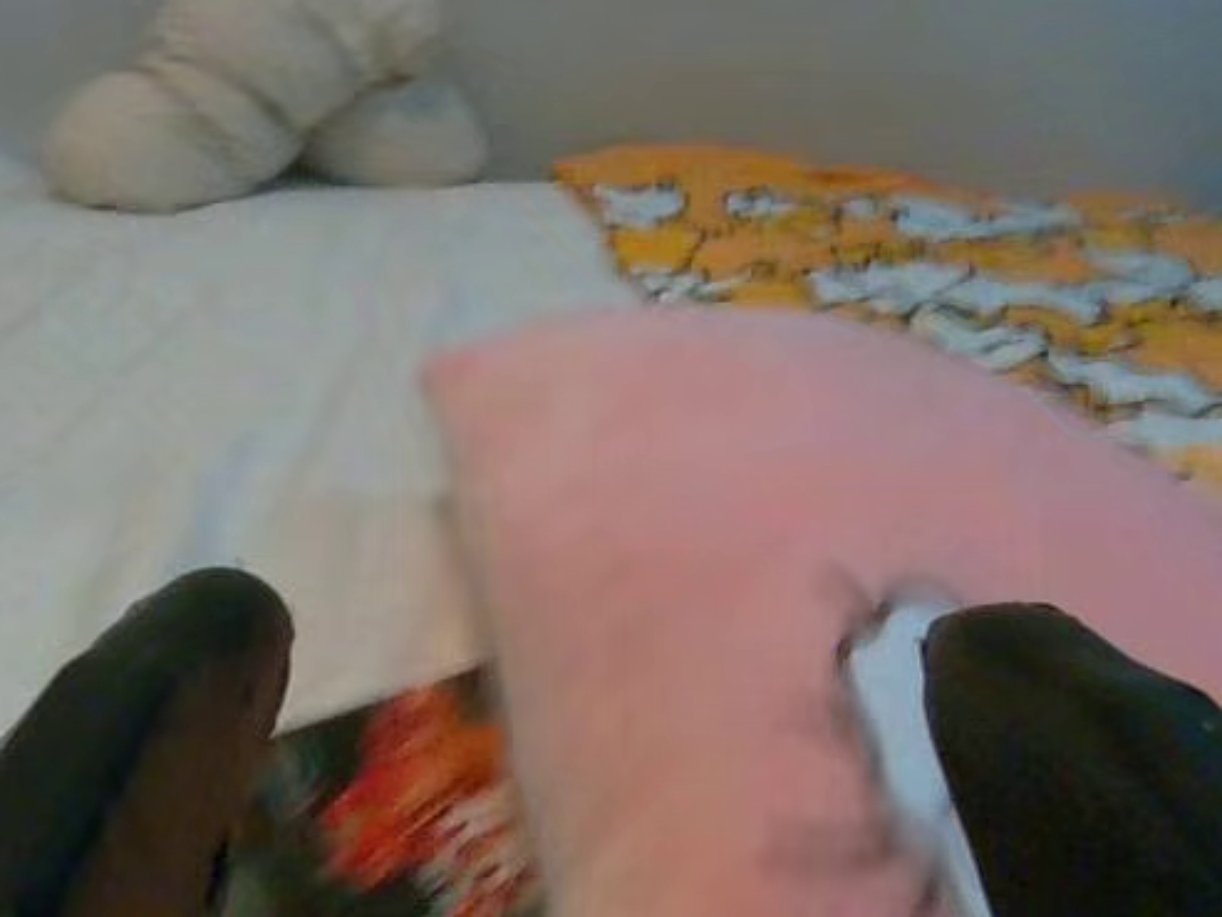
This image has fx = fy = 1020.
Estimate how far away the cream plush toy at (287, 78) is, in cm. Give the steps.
Physical size ≈ 37.6 cm
Edges: (69, 99), (430, 65)
Apparent size = √((430 − 69)² + (99 − 65)²) = 363 px
Depth = focal length × physical size / apparent size = 1020 × 37.6 / 363 = 105.7 cm
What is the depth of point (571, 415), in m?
0.350
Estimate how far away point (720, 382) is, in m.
0.336
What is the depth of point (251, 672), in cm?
9.3
